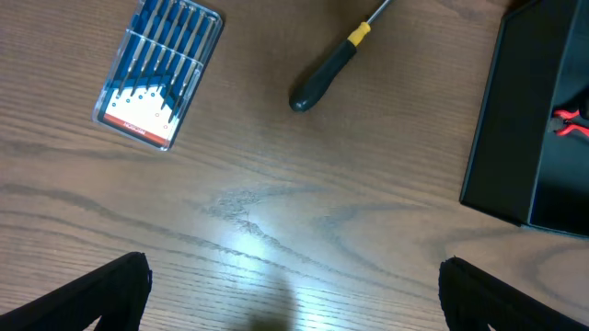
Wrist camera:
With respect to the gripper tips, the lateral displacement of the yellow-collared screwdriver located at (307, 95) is 1.0 cm to the right.
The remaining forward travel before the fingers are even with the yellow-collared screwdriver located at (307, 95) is 19.1 cm.
